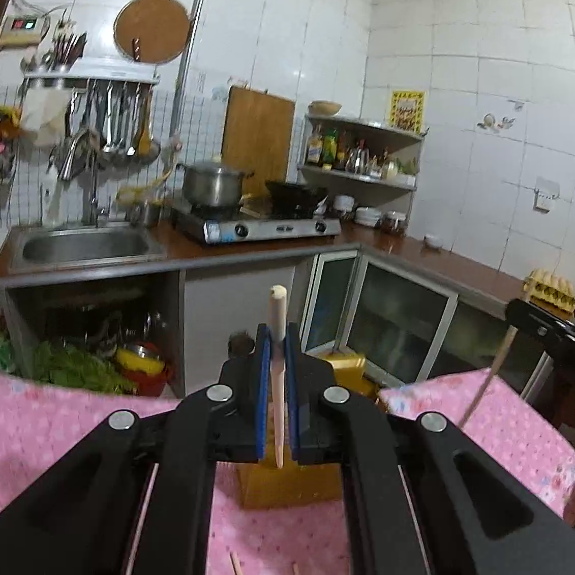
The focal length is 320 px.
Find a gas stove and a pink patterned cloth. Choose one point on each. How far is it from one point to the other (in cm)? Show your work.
Gas stove: at (252, 222), depth ≈ 118.2 cm
Pink patterned cloth: at (504, 424), depth ≈ 40.0 cm
Difference across the image ≈ 66.8 cm
Depth difference = 118.2 - 40.0 = 78.2 cm
Straight-line distance = √(difference across the image² + depth difference²) = √(66.8² + 78.2²) = 102.8 cm
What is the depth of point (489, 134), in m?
1.406
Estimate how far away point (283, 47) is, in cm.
153.2
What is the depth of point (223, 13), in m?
1.243
